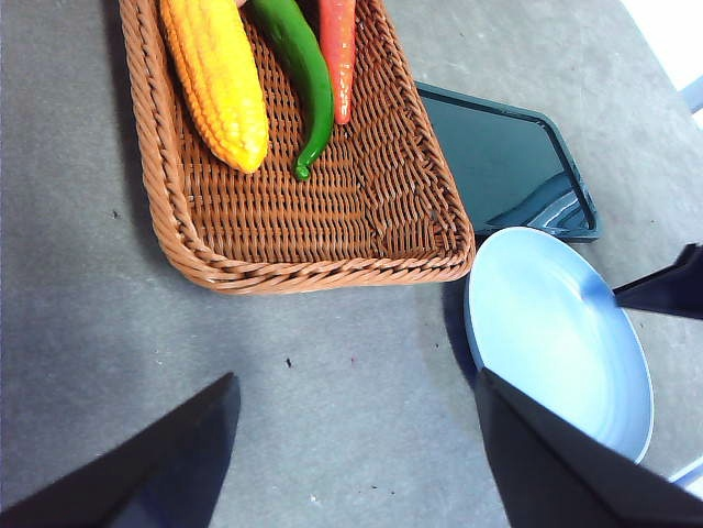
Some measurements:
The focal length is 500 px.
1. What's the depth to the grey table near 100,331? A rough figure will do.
24 cm.
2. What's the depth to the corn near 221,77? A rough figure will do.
28 cm.
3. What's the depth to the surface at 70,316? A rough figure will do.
24 cm.
